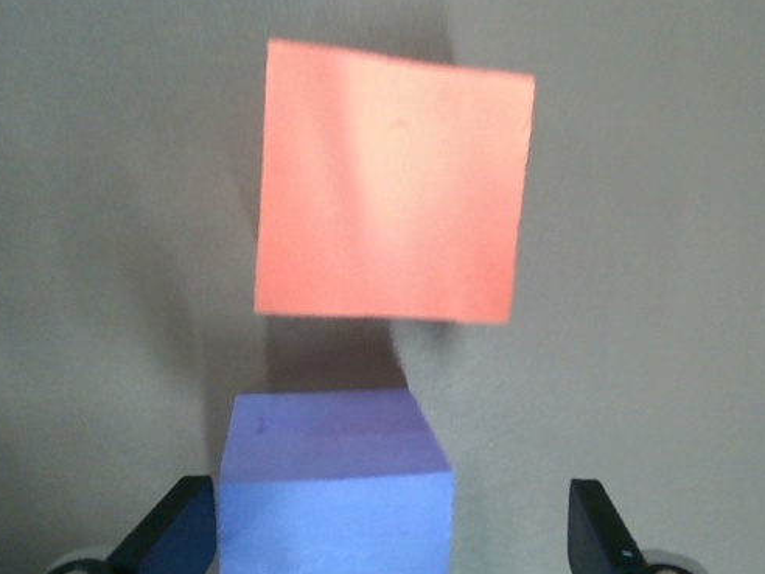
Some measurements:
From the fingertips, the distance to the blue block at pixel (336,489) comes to 2cm.
